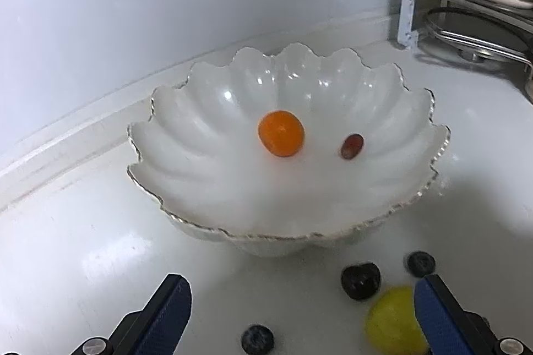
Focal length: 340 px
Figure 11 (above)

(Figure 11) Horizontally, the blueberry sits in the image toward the right.
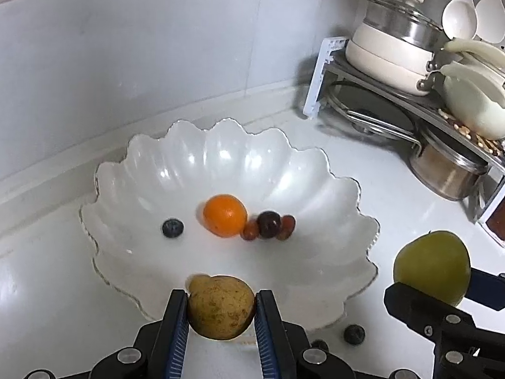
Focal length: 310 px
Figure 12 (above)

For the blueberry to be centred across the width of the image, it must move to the right.
